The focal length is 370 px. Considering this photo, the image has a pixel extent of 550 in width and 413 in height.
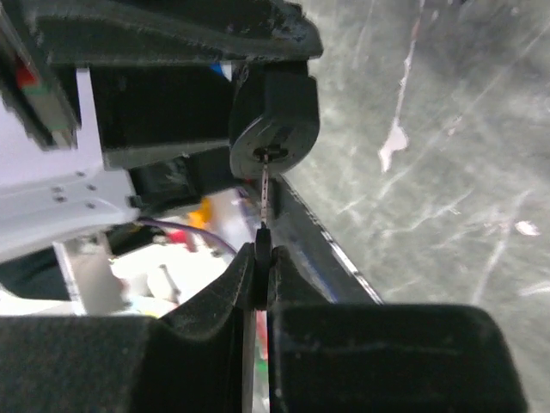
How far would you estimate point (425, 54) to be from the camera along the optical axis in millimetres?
168

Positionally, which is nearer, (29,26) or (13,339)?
(13,339)

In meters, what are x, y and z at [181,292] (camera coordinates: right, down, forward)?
(-0.782, 0.717, 3.149)

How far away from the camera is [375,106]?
0.21m

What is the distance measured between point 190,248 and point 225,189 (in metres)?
1.12

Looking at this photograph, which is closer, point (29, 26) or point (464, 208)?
point (29, 26)

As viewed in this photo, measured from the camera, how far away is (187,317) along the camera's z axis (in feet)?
0.24

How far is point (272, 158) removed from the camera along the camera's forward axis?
0.15 m

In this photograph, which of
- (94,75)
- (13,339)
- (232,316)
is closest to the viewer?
(13,339)

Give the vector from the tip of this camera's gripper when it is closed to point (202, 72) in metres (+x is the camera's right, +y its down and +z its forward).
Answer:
(-0.030, -0.079, 0.020)

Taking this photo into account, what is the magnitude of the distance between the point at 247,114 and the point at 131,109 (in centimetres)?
6.1

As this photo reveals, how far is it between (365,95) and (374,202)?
0.07 metres

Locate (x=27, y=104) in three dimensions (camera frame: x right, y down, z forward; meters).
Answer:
(-0.076, -0.031, 0.115)

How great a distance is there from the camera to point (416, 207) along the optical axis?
0.21 m

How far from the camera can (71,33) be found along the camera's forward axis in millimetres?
91

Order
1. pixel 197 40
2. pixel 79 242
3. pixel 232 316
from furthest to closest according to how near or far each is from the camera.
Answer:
pixel 79 242 > pixel 197 40 > pixel 232 316

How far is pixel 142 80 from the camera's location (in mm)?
163

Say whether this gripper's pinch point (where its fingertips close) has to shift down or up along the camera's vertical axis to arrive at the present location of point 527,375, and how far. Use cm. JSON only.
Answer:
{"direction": "down", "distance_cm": 6.2}

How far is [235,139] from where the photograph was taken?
0.14 metres

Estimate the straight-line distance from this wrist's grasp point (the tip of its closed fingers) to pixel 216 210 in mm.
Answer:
658

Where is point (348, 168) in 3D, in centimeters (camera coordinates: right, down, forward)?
(5.2, -2.7, 26.1)

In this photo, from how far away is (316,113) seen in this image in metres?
0.12

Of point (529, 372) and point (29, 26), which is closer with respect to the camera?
point (29, 26)

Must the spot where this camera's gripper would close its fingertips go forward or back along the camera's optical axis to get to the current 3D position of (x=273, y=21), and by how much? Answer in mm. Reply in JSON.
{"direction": "back", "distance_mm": 33}

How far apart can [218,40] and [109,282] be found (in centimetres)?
108.3

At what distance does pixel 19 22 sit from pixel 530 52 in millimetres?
153

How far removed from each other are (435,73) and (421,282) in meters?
0.12
